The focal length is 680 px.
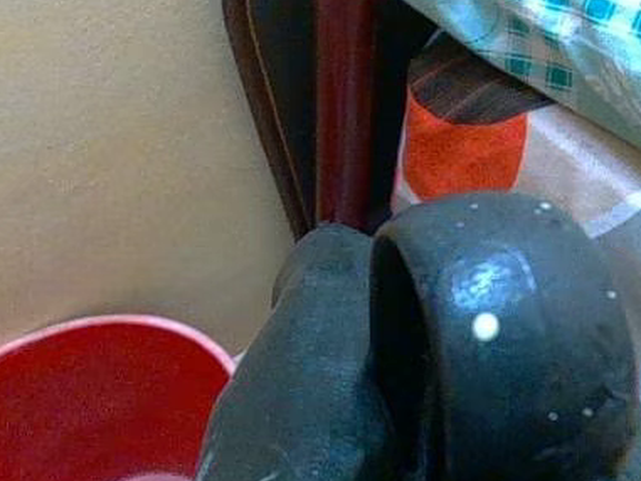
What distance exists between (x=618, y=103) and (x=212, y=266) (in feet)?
1.47

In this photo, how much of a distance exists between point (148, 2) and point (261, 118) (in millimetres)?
129

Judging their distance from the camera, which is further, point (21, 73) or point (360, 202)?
point (360, 202)

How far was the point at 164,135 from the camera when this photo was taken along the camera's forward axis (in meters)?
0.57

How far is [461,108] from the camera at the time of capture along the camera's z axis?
17.13 inches

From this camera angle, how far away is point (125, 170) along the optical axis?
22.63 inches

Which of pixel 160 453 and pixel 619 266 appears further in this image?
pixel 160 453

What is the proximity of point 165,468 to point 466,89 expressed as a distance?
20.94 inches

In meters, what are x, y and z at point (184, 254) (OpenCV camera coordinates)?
(-0.130, 0.013, 0.667)

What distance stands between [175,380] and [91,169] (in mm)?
223

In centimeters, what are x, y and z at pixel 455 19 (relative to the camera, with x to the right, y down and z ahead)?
(8.2, -13.4, 40.6)

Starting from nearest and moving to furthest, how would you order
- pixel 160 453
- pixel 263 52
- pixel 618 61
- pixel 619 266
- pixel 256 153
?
pixel 618 61, pixel 619 266, pixel 263 52, pixel 256 153, pixel 160 453

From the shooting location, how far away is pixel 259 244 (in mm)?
713

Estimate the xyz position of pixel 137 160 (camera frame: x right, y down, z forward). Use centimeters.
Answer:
(-15.1, -6.6, 57.3)

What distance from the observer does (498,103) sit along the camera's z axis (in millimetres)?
416

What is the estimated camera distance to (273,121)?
1.881ft

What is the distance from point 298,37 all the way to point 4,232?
0.28 metres

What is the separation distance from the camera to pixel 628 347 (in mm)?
63

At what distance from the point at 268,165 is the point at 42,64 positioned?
0.23 m

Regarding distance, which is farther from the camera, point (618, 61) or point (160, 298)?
point (160, 298)

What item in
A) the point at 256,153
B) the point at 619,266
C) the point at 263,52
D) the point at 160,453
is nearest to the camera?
the point at 619,266

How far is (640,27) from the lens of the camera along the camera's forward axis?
317mm

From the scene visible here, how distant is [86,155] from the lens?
548mm
